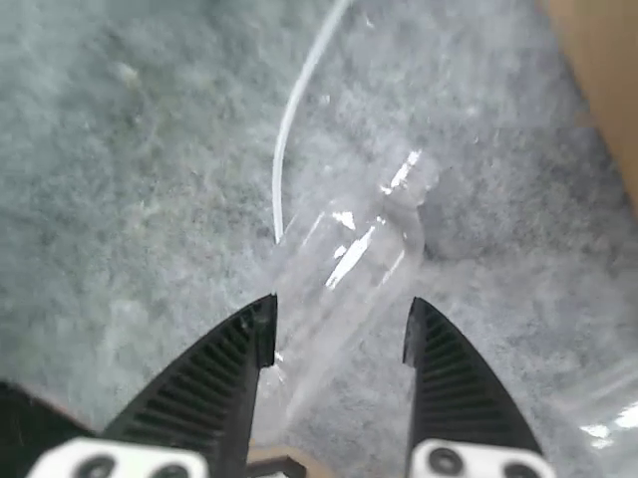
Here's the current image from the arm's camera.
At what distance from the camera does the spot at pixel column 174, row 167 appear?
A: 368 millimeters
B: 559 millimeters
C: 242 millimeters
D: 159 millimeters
D
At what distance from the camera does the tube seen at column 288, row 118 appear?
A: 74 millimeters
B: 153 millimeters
B
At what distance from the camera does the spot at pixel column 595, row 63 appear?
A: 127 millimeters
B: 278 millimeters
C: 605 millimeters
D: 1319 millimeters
A
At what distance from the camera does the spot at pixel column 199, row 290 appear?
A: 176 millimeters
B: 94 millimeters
A
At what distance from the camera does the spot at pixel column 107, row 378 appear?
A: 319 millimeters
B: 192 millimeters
B
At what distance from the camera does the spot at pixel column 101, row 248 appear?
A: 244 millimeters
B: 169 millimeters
B
